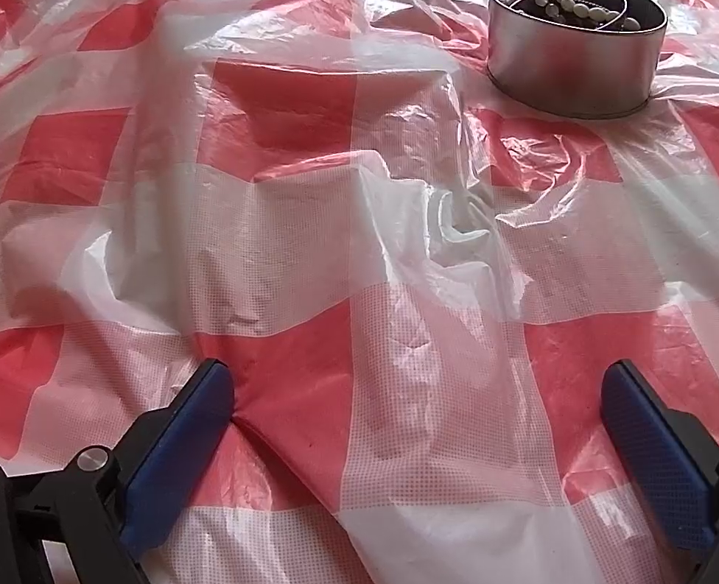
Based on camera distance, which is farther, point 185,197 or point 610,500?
point 185,197

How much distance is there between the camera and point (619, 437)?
9.5 centimetres

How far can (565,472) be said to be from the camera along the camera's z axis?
0.315 ft

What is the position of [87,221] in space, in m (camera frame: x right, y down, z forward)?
(-0.103, -0.023, 0.148)

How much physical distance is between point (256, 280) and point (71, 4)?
431 mm

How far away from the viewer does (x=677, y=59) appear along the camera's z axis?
0.20 metres

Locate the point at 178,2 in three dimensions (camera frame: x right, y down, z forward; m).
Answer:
(-0.110, -0.159, 0.207)

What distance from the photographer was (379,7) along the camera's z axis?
0.23m

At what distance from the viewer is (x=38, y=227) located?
0.477 ft

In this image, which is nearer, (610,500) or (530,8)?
(610,500)

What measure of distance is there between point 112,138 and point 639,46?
239 millimetres

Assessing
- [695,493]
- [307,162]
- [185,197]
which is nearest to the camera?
[695,493]

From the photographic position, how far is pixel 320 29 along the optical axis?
19.3cm

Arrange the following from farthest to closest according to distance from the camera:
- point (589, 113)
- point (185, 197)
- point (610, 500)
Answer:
point (589, 113) > point (185, 197) > point (610, 500)

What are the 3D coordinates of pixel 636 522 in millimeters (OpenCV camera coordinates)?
(61, 56, 81)

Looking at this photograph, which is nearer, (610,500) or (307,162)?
(610,500)

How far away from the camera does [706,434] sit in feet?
0.23

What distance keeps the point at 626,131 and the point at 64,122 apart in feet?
0.86

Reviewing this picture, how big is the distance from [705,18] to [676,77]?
0.451 ft

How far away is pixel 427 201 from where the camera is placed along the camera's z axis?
14.3 cm

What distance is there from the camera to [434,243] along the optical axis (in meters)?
0.13

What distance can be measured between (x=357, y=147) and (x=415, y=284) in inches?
2.49

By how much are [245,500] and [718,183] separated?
209 mm
